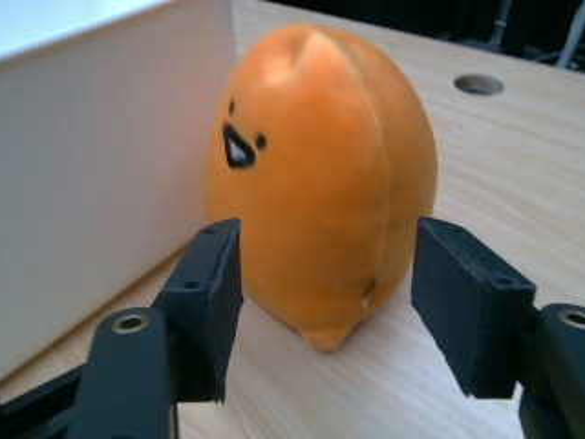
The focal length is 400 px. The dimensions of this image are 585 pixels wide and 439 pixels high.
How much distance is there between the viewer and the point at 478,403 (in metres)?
0.19

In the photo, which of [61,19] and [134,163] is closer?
[134,163]

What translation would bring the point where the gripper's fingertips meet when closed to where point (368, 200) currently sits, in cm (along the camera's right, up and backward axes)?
(2.0, 1.4, -4.2)

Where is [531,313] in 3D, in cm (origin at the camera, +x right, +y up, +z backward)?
(4.2, -1.7, -7.0)

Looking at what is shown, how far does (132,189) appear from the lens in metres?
0.20

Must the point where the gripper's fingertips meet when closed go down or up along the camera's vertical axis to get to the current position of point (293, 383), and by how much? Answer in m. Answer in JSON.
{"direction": "down", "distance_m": 0.076}

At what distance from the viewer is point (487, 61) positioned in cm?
45.5

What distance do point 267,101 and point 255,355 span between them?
0.434ft

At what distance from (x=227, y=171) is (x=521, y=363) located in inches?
5.33

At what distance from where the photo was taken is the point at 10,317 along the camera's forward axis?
187 millimetres

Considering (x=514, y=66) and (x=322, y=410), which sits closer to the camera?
(x=322, y=410)

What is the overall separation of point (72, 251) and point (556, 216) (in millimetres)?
303

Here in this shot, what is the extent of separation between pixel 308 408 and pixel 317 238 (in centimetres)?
8.9

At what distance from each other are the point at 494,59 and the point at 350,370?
0.42 meters

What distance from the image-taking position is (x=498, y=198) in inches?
11.41

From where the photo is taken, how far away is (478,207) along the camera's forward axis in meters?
0.28

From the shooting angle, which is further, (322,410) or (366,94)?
(322,410)

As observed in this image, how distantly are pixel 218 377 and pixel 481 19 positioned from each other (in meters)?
2.41

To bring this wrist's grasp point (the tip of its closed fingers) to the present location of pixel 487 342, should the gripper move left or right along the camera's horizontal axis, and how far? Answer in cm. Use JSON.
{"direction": "right", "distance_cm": 2.6}

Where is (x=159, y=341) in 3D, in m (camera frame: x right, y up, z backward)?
(-0.021, -0.019, -0.062)

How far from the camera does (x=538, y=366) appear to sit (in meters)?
0.07

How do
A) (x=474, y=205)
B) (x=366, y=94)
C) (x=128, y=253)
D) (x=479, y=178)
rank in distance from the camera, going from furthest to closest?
(x=479, y=178), (x=474, y=205), (x=128, y=253), (x=366, y=94)

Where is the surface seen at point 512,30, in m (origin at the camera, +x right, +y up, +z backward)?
(1.052, 0.904, -1.881)

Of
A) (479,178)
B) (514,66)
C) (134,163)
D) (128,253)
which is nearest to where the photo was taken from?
(134,163)

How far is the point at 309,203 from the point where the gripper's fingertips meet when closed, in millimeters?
47

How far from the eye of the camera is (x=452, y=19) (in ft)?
6.82

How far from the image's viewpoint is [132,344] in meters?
0.06
